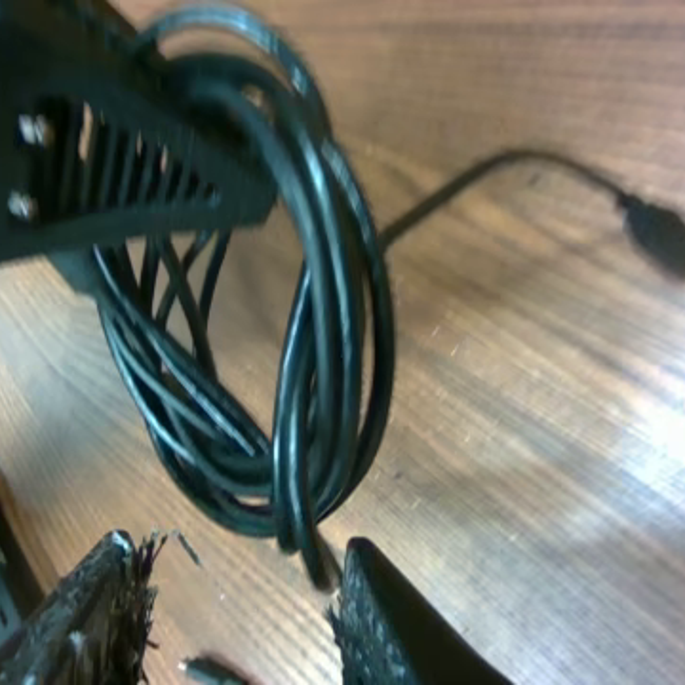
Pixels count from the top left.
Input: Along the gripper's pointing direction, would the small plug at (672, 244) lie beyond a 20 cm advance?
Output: no
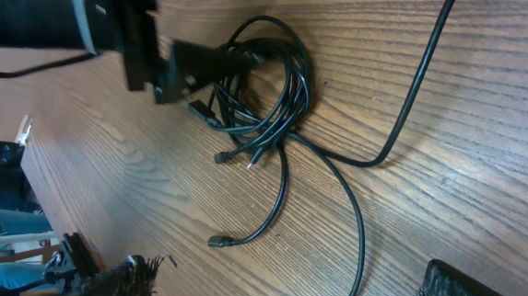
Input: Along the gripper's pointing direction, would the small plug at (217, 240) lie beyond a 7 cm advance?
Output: yes
